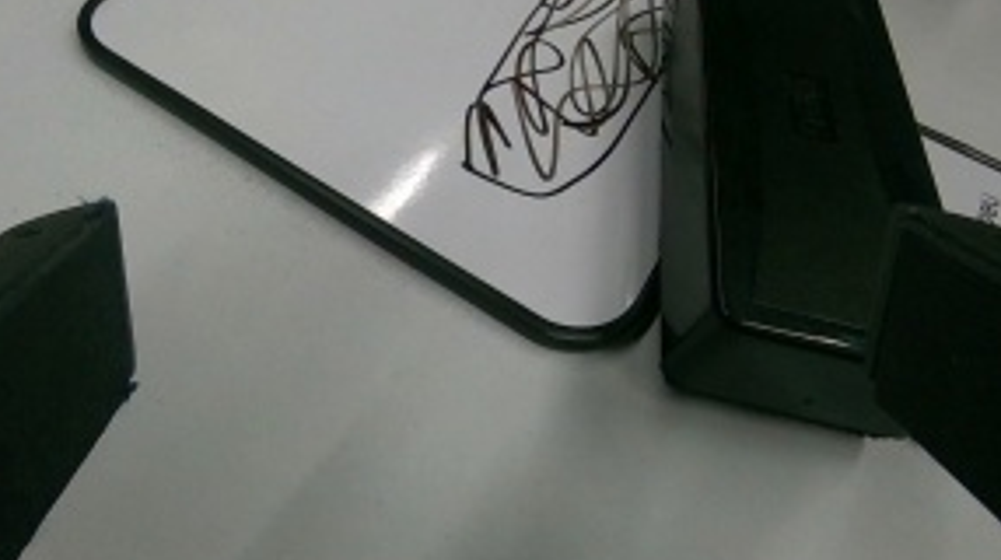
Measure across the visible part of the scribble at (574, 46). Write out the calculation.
True span: about 4.0 cm
Edges: (530, 18), (647, 94)
Apparent span = sqrt((647 - 530)^2 + (94 - 18)^2) = 140 px
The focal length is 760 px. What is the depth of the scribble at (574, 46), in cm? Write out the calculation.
Depth = focal length * true span / apparent span = 760 * 4.0 / 140 = 21.7 cm
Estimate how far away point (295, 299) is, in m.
0.152
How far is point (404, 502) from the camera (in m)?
0.128
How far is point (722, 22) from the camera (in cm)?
17.5
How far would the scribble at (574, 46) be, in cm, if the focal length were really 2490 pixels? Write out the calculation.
Depth = focal length * true span / apparent span = 2490 * 4.0 / 140 = 71.1 cm
